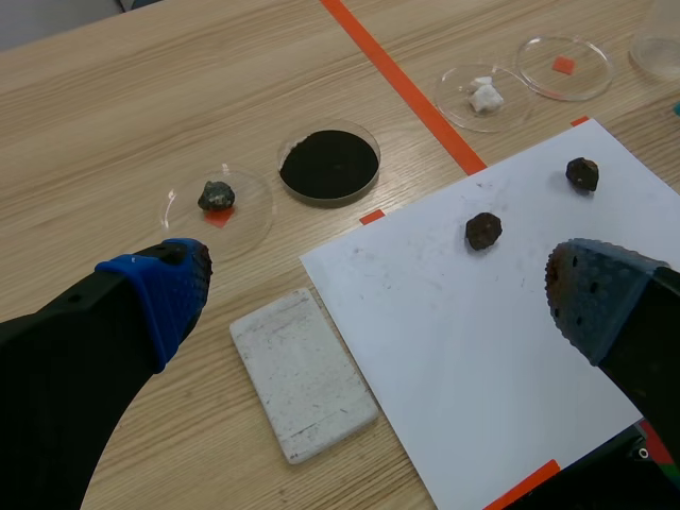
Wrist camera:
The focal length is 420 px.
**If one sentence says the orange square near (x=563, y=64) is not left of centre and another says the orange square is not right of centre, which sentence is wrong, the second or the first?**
the second

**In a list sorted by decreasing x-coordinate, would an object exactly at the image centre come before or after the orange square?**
after

